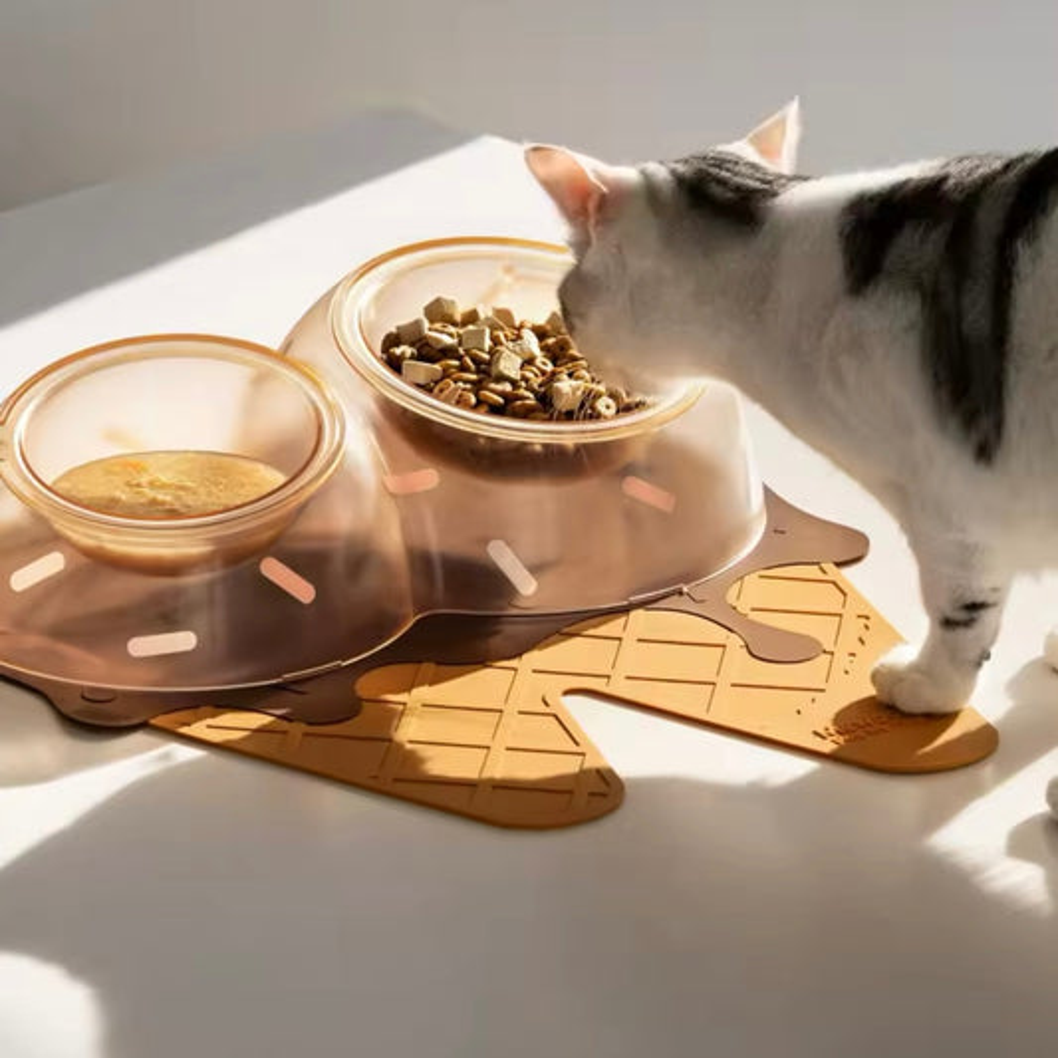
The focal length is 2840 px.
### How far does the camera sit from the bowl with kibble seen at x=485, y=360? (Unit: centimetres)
102.0

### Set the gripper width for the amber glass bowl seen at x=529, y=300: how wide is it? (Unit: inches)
4.7

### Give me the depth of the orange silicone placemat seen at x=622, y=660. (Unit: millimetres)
991

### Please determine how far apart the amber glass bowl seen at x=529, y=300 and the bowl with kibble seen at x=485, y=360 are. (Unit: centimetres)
7.9

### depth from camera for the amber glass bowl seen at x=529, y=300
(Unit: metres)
1.093

